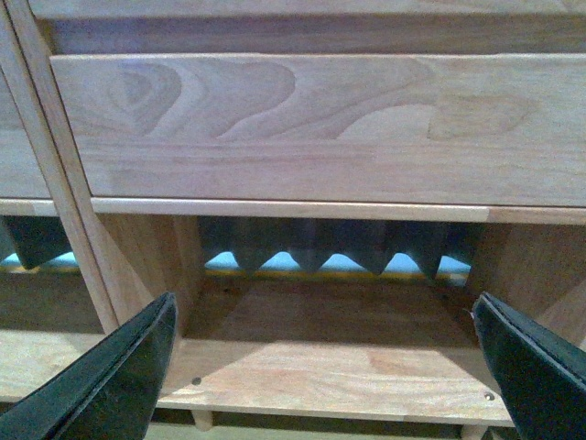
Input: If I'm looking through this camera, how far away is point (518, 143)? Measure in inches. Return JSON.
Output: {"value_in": 12.4}
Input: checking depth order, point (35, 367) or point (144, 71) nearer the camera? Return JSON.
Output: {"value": "point (144, 71)"}
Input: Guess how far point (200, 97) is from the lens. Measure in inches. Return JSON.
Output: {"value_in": 12.1}
